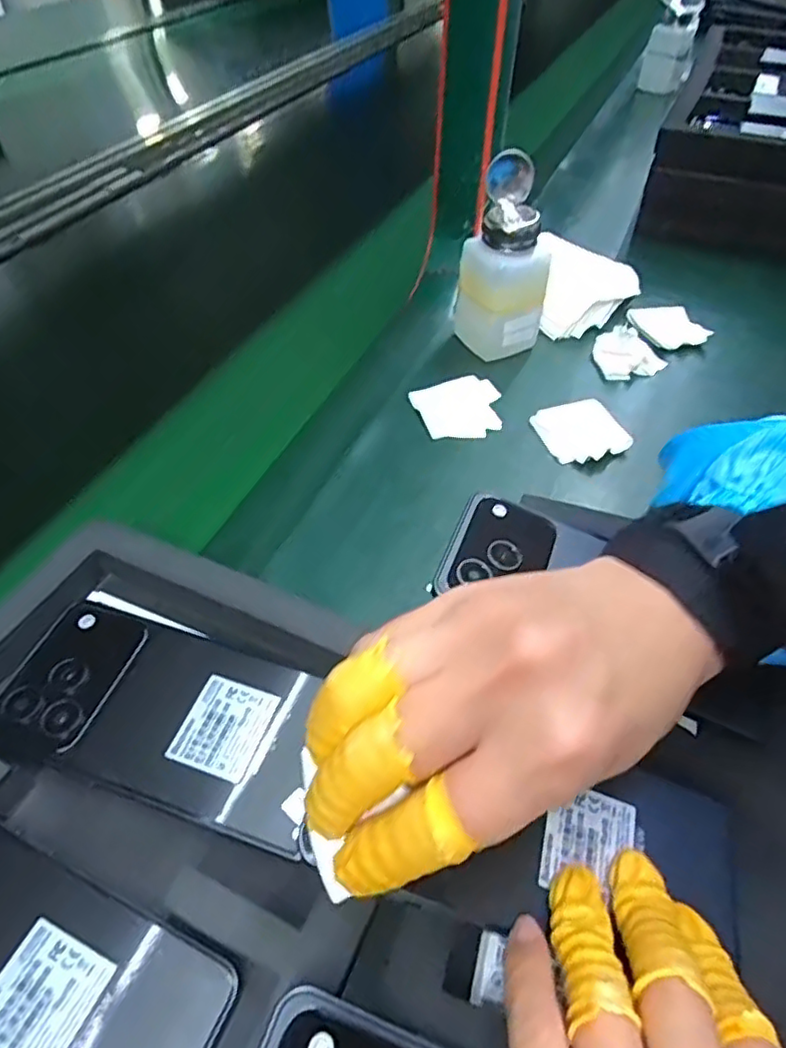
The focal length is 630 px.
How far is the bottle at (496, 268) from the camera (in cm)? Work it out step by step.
Opposite edges: (521, 150), (490, 362)
True size ≈ 15.9 cm
Size in pixels = √((521 − 490)² + (362 − 150)²) = 214 px
Depth = focal length × true size / size in pixels = 630 × 15.9 / 214 = 46.8 cm
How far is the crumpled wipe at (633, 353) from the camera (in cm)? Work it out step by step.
Opposite edges: (592, 361), (666, 362)
True size ≈ 5.7 cm
Size in pixels = √((666 − 592)² + (362 − 361)²) = 74 px
Depth = focal length × true size / size in pixels = 630 × 5.7 / 74 = 48.5 cm
